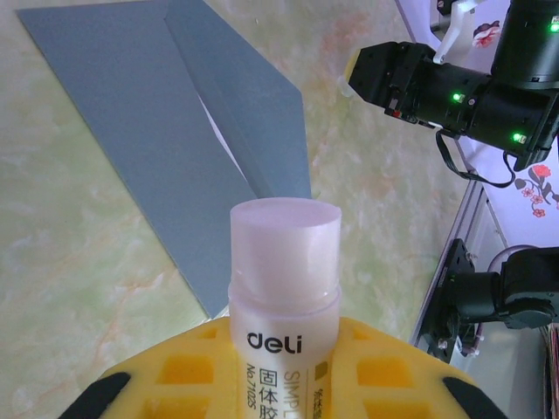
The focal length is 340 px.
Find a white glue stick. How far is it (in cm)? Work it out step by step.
Location: (284, 288)
Opposite edges: (229, 308), (339, 309)
Size in pixels = √((339 - 229)² + (309 - 308)²) = 110 px
Physical size ≈ 2.2 cm
Depth = focal length · physical size / size in pixels = 340 · 2.2 / 110 = 6.8 cm
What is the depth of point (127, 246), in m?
0.212
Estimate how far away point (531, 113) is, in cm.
26.9
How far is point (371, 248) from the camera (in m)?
0.393
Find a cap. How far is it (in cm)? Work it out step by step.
Location: (284, 237)
Opposite edges: (231, 251), (338, 253)
Size in pixels = √((338 - 231)² + (253 - 251)²) = 107 px
Physical size ≈ 2.1 cm
Depth = focal length · physical size / size in pixels = 340 · 2.1 / 107 = 6.7 cm
